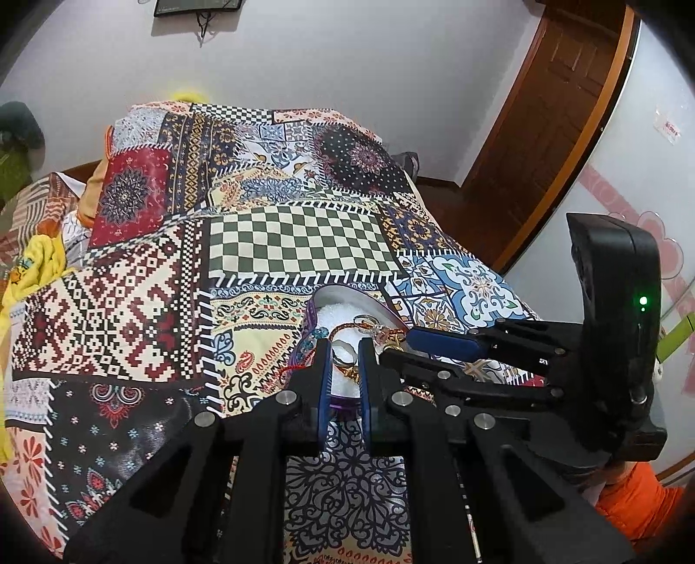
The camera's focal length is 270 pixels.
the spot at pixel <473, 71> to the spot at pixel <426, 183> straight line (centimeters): 102.1
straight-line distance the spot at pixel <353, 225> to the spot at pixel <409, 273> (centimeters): 8.8
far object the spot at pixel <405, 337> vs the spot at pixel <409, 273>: spot at pixel <409, 273>
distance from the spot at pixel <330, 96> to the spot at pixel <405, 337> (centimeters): 145.8
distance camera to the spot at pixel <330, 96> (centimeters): 120.6
